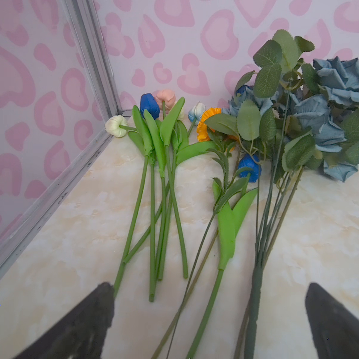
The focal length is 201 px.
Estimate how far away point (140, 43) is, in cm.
39.0
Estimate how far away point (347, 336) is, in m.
0.066
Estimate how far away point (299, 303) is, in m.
0.183
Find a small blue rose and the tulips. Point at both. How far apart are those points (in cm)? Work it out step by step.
Small blue rose: at (250, 164), depth ≈ 27.1 cm
Tulips: at (157, 149), depth ≈ 29.9 cm
Offset in the image plane ≈ 13.5 cm
Depth offset = 29.9 - 27.1 = 2.8 cm
Straight-line distance = √(offset in the image plane² + depth offset²) = √(13.5² + 2.8²) = 13.8 cm
